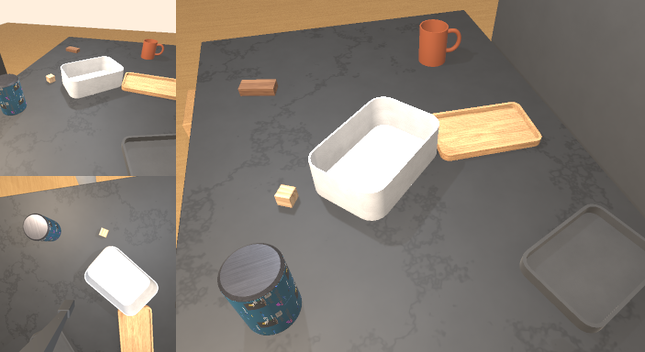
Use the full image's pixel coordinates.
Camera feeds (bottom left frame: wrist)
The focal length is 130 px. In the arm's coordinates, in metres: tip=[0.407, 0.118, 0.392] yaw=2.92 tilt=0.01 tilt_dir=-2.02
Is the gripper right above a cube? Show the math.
Cube: at (103, 232)
Spot straight below the gripper: (109, 260)
Gap right in the picture: about -0.021 m
Gap up in the picture: about 0.097 m
Picture right, in the arm's axes = (cos(yaw), sin(yaw)) = (cos(2.92), sin(2.92)) = (-0.976, 0.220)
Picture up, in the arm's axes = (-sin(yaw), cos(yaw)) = (-0.220, -0.976)
Move = gap right * picture right + gap up * picture up = -0.021 * (-0.976, 0.220) + 0.097 * (-0.220, -0.976) = (-0.001, -0.099) m
Goal = tip + move = (0.407, 0.118) + (-0.001, -0.099) = (0.406, 0.019) m
Distance to move = sqrt((-0.001)^2 + (-0.099)^2) = 0.099 m
Lined up (within 0.02 m)? 0.099 >= 0.02, so no
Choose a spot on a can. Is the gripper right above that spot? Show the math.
Can: at (41, 228)
Spot straight below the gripper: (109, 260)
Gap right in the picture: about -0.190 m
Gap up in the picture: about 0.103 m
Picture right, in the arm's axes = (cos(yaw), sin(yaw)) = (cos(2.92), sin(2.92)) = (-0.976, 0.220)
Picture up, in the arm's axes = (-sin(yaw), cos(yaw)) = (-0.220, -0.976)
Move = gap right * picture right + gap up * picture up = -0.190 * (-0.976, 0.220) + 0.103 * (-0.220, -0.976) = (0.163, -0.142) m
Goal = tip + move = (0.407, 0.118) + (0.163, -0.142) = (0.570, -0.024) m
Distance to move = sqrt(0.163^2 + (-0.142)^2) = 0.216 m
Lined up (within 0.02 m)? 0.216 >= 0.02, so no
